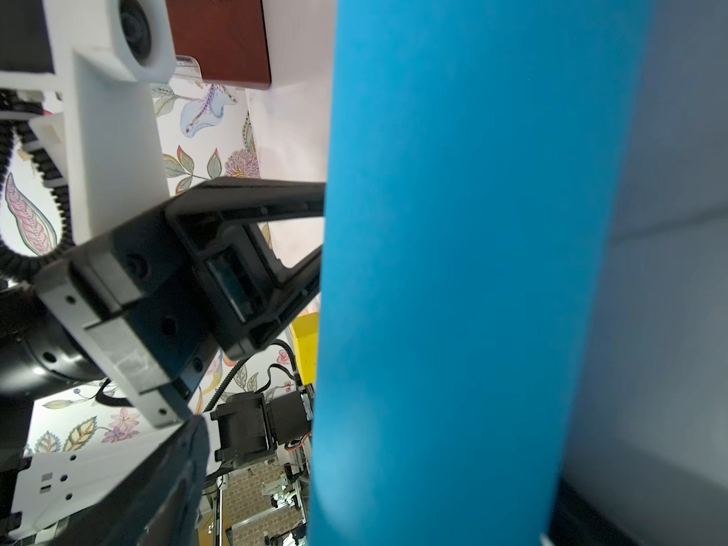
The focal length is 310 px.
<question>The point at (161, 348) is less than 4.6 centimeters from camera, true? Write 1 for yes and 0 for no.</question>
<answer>0</answer>
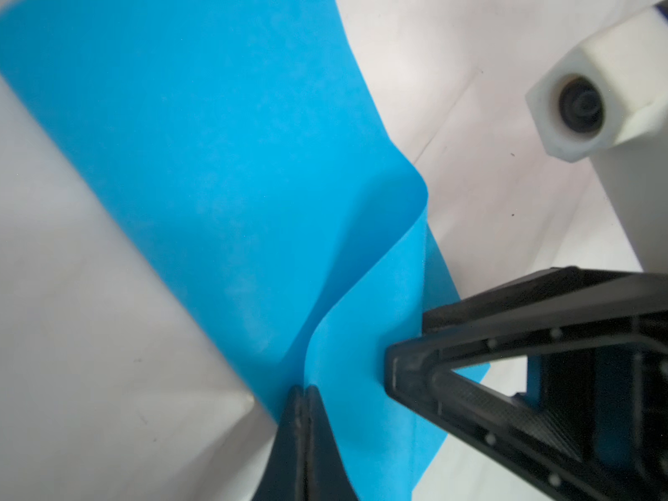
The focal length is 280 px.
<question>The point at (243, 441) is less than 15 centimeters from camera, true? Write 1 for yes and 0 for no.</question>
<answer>1</answer>
